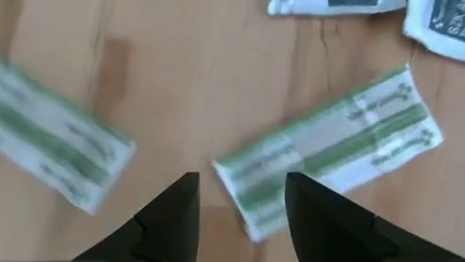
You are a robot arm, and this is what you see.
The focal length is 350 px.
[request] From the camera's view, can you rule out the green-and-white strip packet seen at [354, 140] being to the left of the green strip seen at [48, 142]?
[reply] Yes.
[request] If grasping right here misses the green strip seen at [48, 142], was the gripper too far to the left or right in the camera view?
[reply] Right.
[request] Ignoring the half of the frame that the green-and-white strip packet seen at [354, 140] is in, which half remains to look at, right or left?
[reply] Left.
